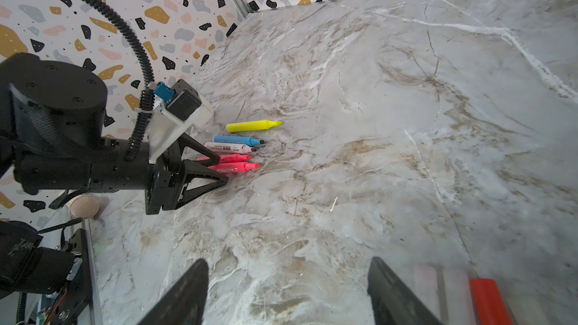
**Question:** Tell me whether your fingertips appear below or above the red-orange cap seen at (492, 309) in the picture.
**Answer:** above

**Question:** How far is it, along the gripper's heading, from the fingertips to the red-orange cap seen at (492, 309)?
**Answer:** roughly 0.024 meters

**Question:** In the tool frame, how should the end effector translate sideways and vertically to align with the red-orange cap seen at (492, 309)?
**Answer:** 0.135 meters to the right, 0.069 meters down

